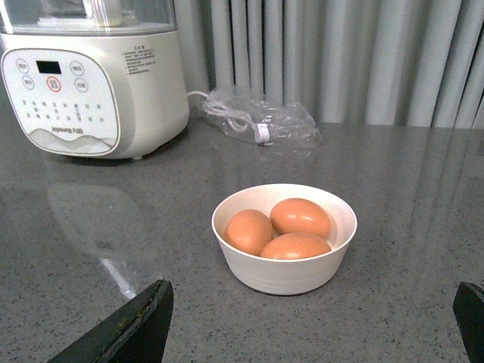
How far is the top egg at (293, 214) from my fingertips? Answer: The top egg at (293, 214) is located 0.208 m from the end effector's fingertips.
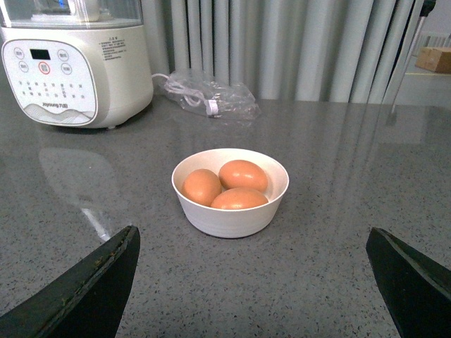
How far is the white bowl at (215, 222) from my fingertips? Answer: The white bowl at (215, 222) is located 0.155 m from the end effector's fingertips.
